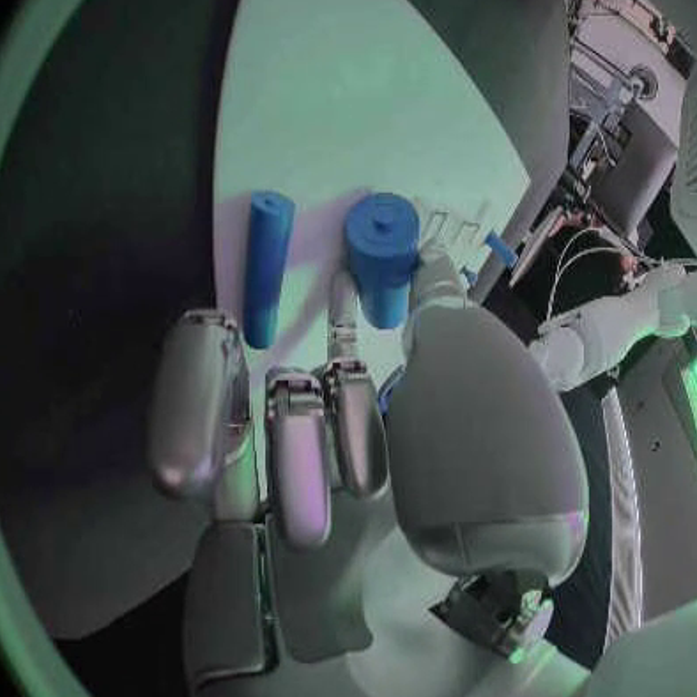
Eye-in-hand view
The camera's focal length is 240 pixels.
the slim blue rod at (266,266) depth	2.9 inches.
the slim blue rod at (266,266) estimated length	2.0 inches.
